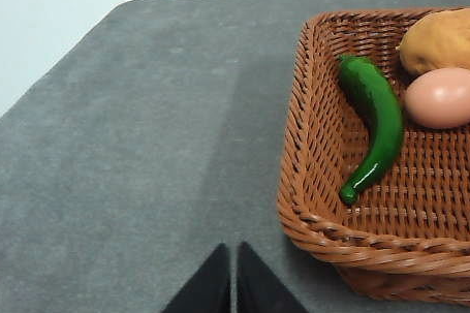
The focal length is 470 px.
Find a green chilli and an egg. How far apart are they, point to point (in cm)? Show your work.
Green chilli: at (373, 124), depth ≈ 32.9 cm
Egg: at (445, 97), depth ≈ 32.6 cm
Difference across the image ≈ 5.2 cm
Depth difference = 32.9 − 32.6 = 0.3 cm
Straight-line distance = √(difference across the image² + depth difference²) = √(5.2² + 0.3²) = 5.2 cm
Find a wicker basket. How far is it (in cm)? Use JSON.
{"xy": [309, 217], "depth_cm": 21.2}
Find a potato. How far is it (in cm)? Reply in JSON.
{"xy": [466, 48], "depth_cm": 35.0}
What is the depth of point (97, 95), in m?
0.465
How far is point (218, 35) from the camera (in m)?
0.585
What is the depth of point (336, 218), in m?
0.273
